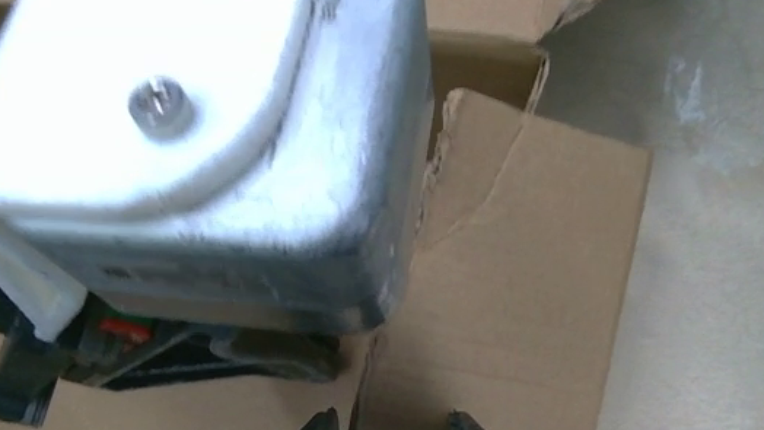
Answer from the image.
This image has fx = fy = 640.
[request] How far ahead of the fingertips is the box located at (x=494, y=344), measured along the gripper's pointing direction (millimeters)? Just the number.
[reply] 17
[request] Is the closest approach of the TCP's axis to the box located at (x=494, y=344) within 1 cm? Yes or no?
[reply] no
